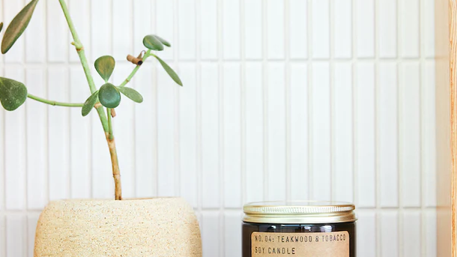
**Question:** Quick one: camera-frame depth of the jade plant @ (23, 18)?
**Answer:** 27.3 inches

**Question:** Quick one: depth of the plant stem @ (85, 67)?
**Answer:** 27.8 inches

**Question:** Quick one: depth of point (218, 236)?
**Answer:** 29.9 inches

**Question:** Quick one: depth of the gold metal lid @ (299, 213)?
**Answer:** 25.9 inches

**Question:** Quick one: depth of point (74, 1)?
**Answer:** 30.3 inches

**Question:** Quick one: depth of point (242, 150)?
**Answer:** 30.0 inches

